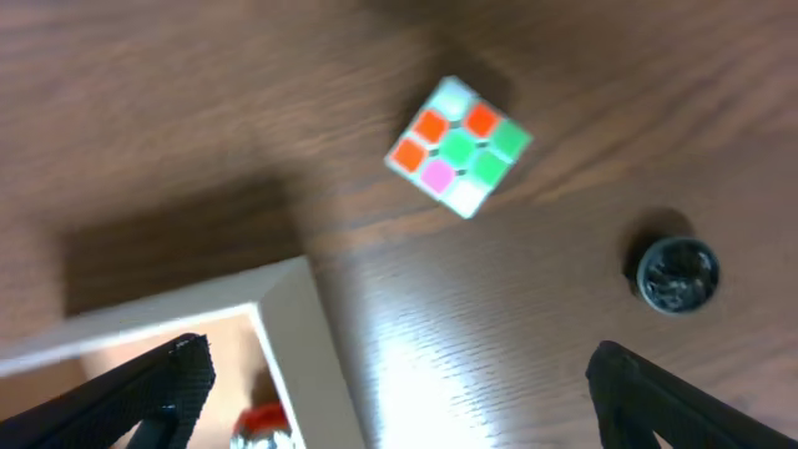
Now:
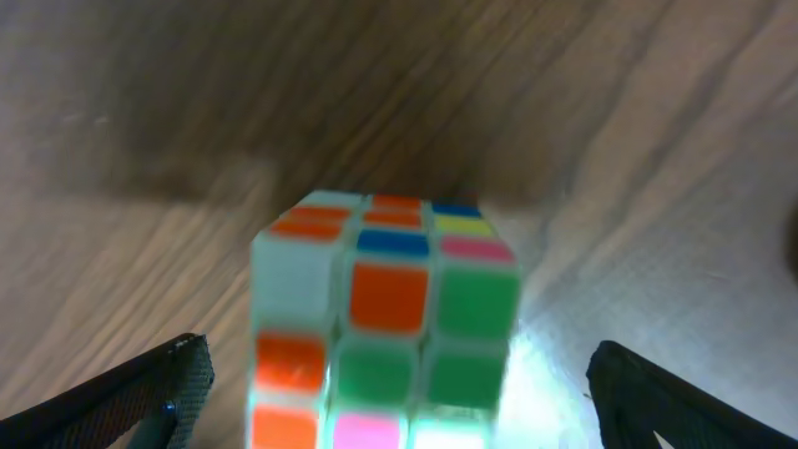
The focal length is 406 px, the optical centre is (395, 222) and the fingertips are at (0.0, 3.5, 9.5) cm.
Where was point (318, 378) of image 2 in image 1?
[437, 138]
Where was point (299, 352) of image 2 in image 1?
[437, 123]
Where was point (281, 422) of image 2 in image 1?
[413, 150]
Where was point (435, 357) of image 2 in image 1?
[483, 152]
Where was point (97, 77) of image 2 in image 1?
out of view
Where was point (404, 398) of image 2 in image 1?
[462, 164]
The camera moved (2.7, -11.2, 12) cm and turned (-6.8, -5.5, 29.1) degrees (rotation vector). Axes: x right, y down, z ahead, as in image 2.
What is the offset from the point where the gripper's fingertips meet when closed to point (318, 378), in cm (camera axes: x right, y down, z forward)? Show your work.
In image 1: (437, 138)
Lens distortion: small
With the camera's turn undone = (437, 138) rotated by (6.8, 5.5, -29.1) degrees = (416, 67)
Disparity in y = 67 - 378 = -311 px
Pixels from centre = 67 - 222 = -155 px
Depth = (focal length × move down - pixels from centre × move ahead) / disparity = (406 × (-11.2) - (-155) × 12) / (-311) = (-4547.2 - (-1860)) / (-311) = -2687.2 / (-311) = 8.6 cm
Right of the camera = (x - centre x) × depth / focal length = (318 - 395) × 8.6 / 406 = -1.6 cm
Down from the camera = (y - centre y) × depth / focal length = (378 - 222) × 8.6 / 406 = 3.3 cm
From the fingertips = (right, down, depth) - fingertips = (-1.6, 3.3, 8.6) - (0.0, 3.5, 9.5) = (-1.6, -0.2, -0.9) cm
Would the fingertips close on that exact spot? yes
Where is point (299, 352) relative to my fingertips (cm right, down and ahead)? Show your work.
In image 1: (437, 123)
Lens distortion: small
With the camera's turn undone = (437, 123) rotated by (6.8, 5.5, -29.1) degrees = (409, 53)
Disparity in y = 53 - 352 = -299 px
Pixels from centre = 53 - 222 = -169 px
Depth = (focal length × move down - pixels from centre × move ahead) / disparity = (406 × (-11.2) - (-169) × 12) / (-299) = (-4547.2 - (-2028)) / (-299) = -2519.2 / (-299) = 8.4 cm
Right of the camera = (x - centre x) × depth / focal length = (299 - 395) × 8.4 / 406 = -2.0 cm
Down from the camera = (y - centre y) × depth / focal length = (352 - 222) × 8.4 / 406 = 2.7 cm
From the fingertips = (right, down, depth) - fingertips = (-2.0, 2.7, 8.4) - (0.0, 3.5, 9.5) = (-2.0, -0.8, -1.1) cm
Would the fingertips close on that exact spot? maybe
